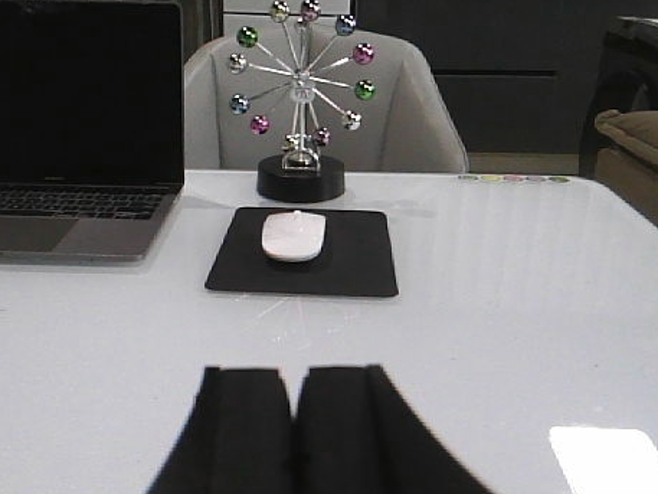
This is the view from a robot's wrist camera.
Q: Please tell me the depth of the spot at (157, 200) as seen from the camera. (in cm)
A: 76 cm or so.
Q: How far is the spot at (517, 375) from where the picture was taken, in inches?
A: Close to 19 in.
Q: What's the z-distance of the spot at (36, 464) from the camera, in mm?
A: 390 mm or so.
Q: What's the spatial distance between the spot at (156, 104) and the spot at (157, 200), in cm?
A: Roughly 11 cm in a straight line.
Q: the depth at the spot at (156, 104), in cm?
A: About 78 cm from the camera.
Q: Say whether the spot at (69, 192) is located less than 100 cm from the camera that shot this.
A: Yes.
